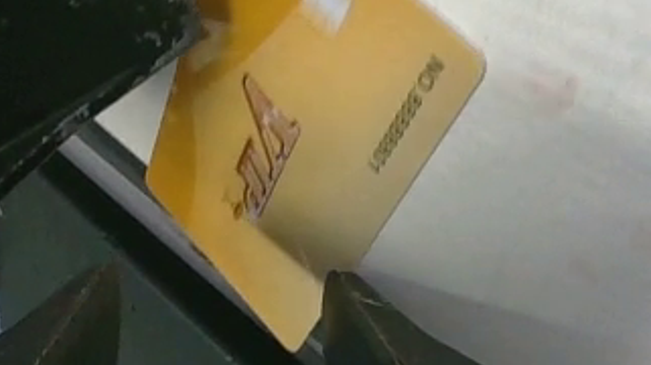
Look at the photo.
The arm's lateral step to align the jaws with the protruding credit card is 1.8cm to the right.
In the gripper's forward direction, the gap from the tips to the protruding credit card measures 1.8cm.
